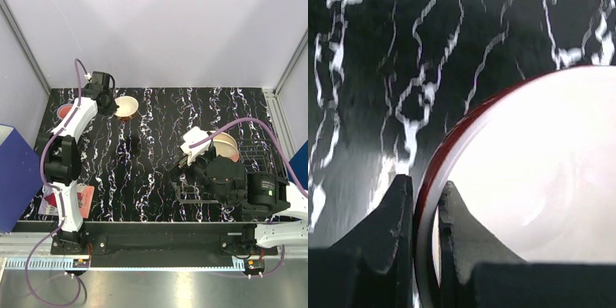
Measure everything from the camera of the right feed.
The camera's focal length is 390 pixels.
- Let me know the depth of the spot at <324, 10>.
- 0.235 m
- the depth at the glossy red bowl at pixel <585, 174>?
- 0.167 m
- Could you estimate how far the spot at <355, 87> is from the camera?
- 0.253 m
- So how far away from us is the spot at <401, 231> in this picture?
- 0.099 m
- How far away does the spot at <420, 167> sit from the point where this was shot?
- 0.280 m
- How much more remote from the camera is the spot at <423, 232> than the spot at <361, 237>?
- 0.030 m
